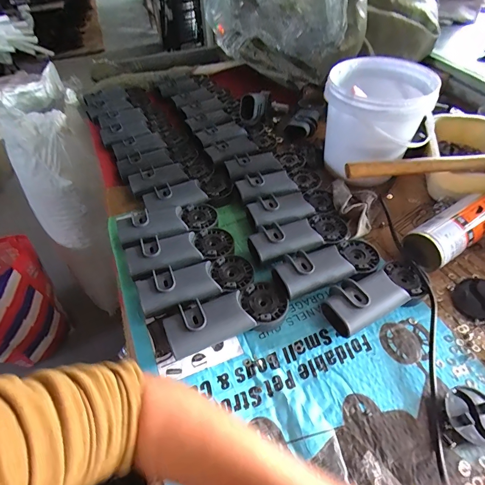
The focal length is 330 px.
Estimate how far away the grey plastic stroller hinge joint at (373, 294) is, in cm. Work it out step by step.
Edge pixels: (326, 319), (416, 269)
Real size ≈ 13.9 cm
Size in pixels = √((416 − 326)² + (319 − 269)²) = 103 px
Distance from the camera = focal length × real size ÷ size in pixels = 330 × 13.9 ÷ 103 = 44.5 cm
